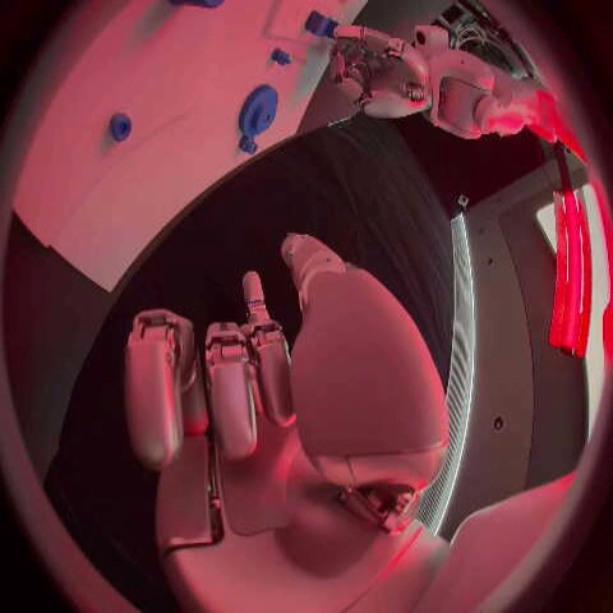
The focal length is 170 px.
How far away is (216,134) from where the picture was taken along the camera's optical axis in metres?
0.143

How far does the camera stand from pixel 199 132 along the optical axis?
0.399 ft

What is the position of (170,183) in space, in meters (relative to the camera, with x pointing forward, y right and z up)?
(0.134, -0.141, 0.106)

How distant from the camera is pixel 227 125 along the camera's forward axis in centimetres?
14.7

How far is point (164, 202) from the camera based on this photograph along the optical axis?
5.64 inches

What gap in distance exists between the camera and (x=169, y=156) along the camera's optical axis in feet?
0.359

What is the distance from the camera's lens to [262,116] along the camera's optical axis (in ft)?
0.513

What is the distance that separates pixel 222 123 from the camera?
13.8 centimetres

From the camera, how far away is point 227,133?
0.157 m

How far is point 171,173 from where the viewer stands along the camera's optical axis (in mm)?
127
